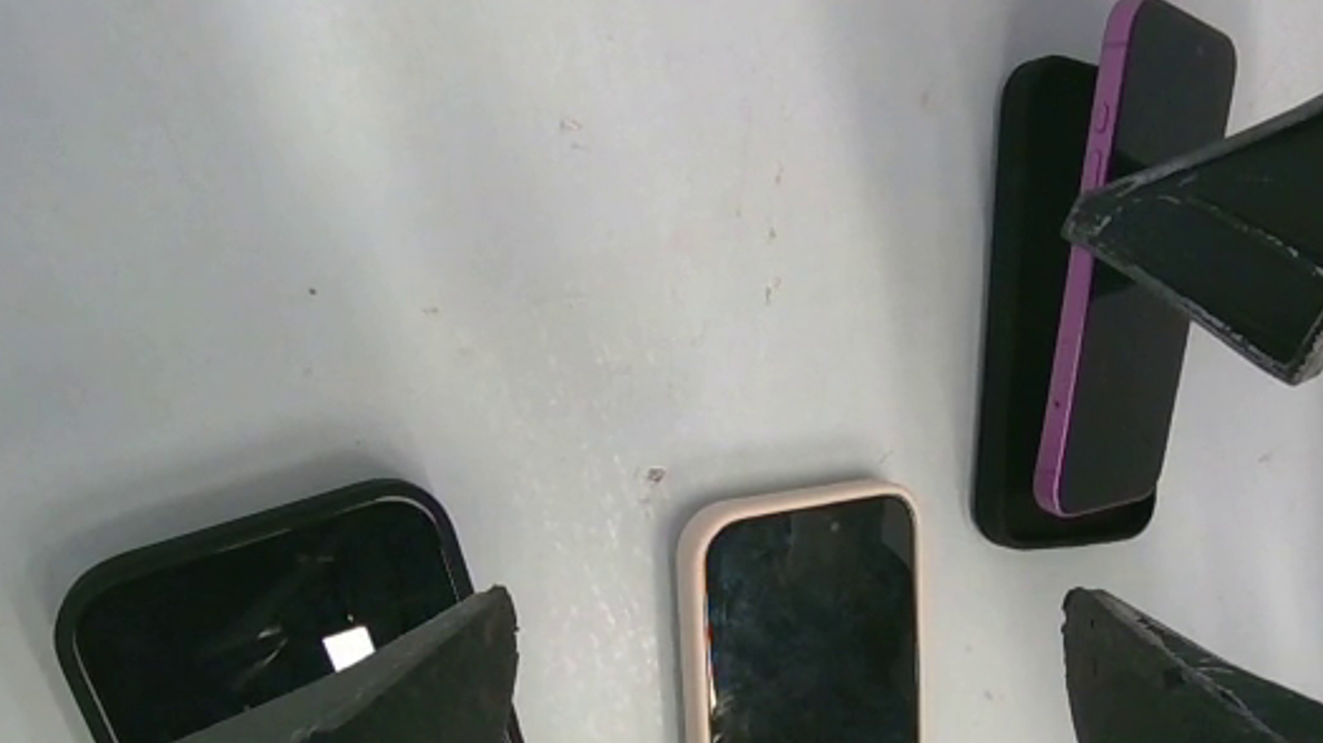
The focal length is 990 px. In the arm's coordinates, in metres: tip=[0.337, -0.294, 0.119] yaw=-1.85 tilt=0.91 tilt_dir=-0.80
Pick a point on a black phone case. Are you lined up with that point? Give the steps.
Black phone case: pixel (1021, 366)
Where the gripper would land if it went straight down: (553, 524)
Error right in the picture ≈ 0.146 m
Error up in the picture ≈ 0.037 m
Picture right, in the arm's axes = (cos(yaw), sin(yaw)) = (cos(-1.85), sin(-1.85)) = (-0.276, -0.961)
Picture up, in the arm's axes = (-sin(yaw), cos(yaw)) = (0.961, -0.276)
Move = error right × picture right + error up × picture up = 0.146 × (-0.276, -0.961) + 0.037 × (0.961, -0.276) = (-0.005, -0.151) m
Target = tip + move = (0.337, -0.294) + (-0.005, -0.151) = (0.332, -0.445) m
Length of the move = √((-0.005)² + (-0.151)²) = 0.151 m
Lined up (within 0.02 m)? 0.151 ≥ 0.02, so no
